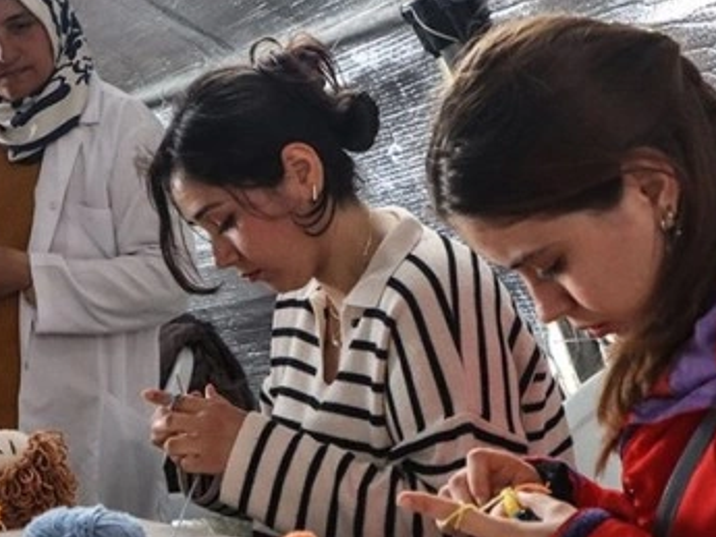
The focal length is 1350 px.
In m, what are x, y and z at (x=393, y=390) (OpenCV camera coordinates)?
(0.03, 0.12, 1.31)

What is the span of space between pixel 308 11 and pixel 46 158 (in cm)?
54

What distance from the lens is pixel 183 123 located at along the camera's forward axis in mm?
1404

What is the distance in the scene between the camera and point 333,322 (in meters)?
1.48

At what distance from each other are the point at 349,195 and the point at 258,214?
12 centimetres

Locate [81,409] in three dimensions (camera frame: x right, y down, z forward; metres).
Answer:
(-0.41, 0.21, 2.00)

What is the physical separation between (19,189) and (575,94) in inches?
52.9

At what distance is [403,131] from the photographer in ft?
7.33

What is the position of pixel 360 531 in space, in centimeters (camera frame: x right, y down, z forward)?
(0, 25, 127)

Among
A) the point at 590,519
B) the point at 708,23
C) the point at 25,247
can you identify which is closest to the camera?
the point at 590,519

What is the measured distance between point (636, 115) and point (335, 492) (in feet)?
1.76

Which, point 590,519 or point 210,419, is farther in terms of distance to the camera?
point 210,419

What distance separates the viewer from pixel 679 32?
5.51 feet

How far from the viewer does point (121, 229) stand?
203cm

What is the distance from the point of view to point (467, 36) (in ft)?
6.63

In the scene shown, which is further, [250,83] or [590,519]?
[250,83]

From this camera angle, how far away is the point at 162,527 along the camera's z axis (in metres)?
1.52

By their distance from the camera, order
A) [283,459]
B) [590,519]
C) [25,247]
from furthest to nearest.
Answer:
[25,247], [283,459], [590,519]

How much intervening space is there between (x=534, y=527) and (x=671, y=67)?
321 mm

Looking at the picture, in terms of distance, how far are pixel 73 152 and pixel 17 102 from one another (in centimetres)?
12

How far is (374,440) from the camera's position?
1346 mm

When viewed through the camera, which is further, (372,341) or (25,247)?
(25,247)

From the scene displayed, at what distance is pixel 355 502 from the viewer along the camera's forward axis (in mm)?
1275
